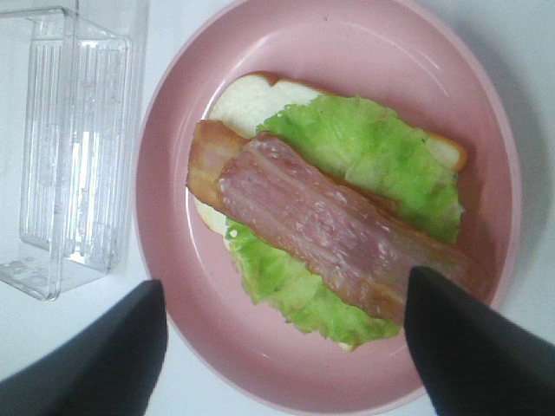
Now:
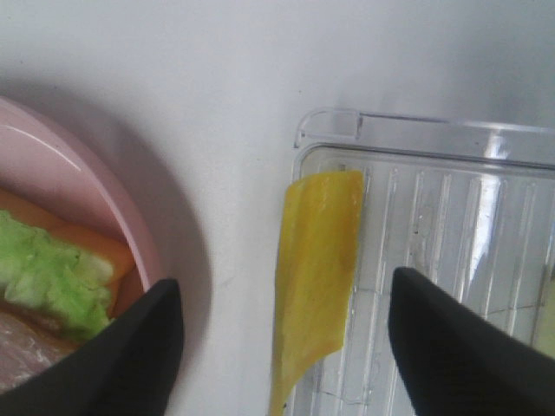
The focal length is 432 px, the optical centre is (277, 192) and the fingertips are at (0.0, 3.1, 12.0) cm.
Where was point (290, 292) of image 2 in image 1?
out of view
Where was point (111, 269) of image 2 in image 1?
[457, 154]
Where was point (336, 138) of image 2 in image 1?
out of view
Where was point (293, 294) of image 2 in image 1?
out of view
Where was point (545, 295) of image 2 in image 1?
out of view
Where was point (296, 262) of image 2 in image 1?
out of view
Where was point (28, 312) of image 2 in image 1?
[367, 192]
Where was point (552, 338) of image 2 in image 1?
out of view
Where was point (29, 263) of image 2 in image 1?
[370, 149]
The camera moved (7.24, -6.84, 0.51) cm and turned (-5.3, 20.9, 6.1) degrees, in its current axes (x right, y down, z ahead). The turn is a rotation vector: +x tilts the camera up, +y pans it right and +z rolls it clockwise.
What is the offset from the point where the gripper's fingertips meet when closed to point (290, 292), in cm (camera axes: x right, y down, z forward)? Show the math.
Same point in image 1: out of view, so can't triangulate
Depth ≈ 14.3 cm
Right of the camera = (x - centre x) * depth / focal length = (290 - 277) * 14.3 / 432 = 0.4 cm
Down from the camera = (y - centre y) * depth / focal length = (292 - 192) * 14.3 / 432 = 3.3 cm
From the fingertips = (right, down, depth) - fingertips = (0.4, 3.3, 14.3) - (0.0, 3.1, 12.0) = (0.4, 0.2, 2.3) cm
Is that point where the fingertips would close? no
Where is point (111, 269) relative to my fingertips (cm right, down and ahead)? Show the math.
Same point in image 1: (457, 154)
Lens distortion: small
Without the rotation = (457, 154) rotated by (5.3, -20.9, -6.1) degrees = (285, 108)
Shift in x = 285 - 111 = 174 px
Pixels from centre = 285 - 277 = 8 px
Depth = (focal length * move right - pixels from centre * move ahead) / shift = (432 * 7.24 - 8 * 0.51) / 174 = (3127.68 - 4.08) / 174 = 3123.6 / 174 = 18.0 cm
Right of the camera = (x - centre x) * depth / focal length = (111 - 277) * 18.0 / 432 = -6.9 cm
Down from the camera = (y - centre y) * depth / focal length = (269 - 192) * 18.0 / 432 = 3.2 cm
From the fingertips = (right, down, depth) - fingertips = (-6.9, 3.2, 18.0) - (0.0, 3.1, 12.0) = (-6.9, 0.1, 6.0) cm
Is that point where the fingertips would close? no
